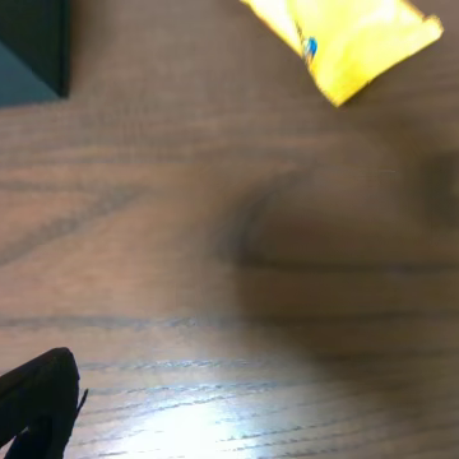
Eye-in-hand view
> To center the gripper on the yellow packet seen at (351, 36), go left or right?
Right.
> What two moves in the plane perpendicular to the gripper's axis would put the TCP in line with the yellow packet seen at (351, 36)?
Move 1.3 inches right and 2.9 inches up.
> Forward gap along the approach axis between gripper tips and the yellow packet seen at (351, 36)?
Still 5.1 inches.
